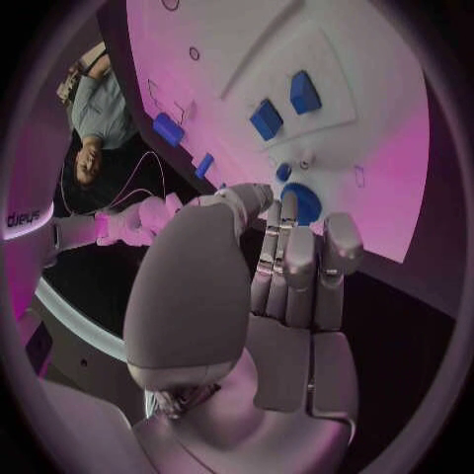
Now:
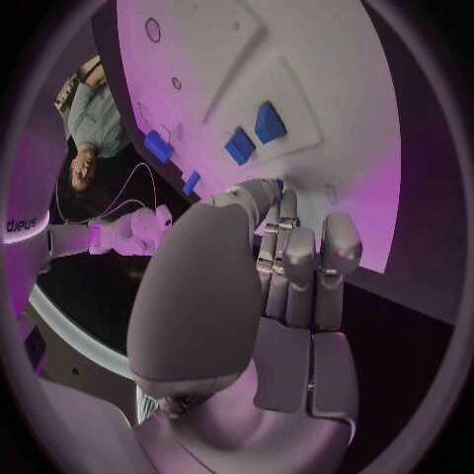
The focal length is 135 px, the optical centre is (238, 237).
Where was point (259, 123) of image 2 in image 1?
[294, 92]
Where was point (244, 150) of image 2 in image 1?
[271, 124]
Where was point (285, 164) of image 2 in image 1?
[313, 142]
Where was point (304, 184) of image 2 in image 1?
[332, 164]
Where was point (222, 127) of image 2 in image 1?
[245, 101]
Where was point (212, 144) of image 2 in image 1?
[231, 121]
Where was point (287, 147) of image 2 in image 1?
[319, 123]
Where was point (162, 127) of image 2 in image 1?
[174, 106]
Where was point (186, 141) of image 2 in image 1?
[200, 121]
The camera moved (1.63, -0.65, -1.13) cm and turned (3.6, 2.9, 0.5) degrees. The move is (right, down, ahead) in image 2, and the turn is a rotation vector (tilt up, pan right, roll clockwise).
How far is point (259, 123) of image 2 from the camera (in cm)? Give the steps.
In image 1: (294, 92)
Lens distortion: too large to triangulate
Depth by eye ≈ 7.6 cm
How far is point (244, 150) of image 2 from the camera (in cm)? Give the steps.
In image 1: (271, 124)
Lens distortion: too large to triangulate
Depth by eye ≈ 11.0 cm
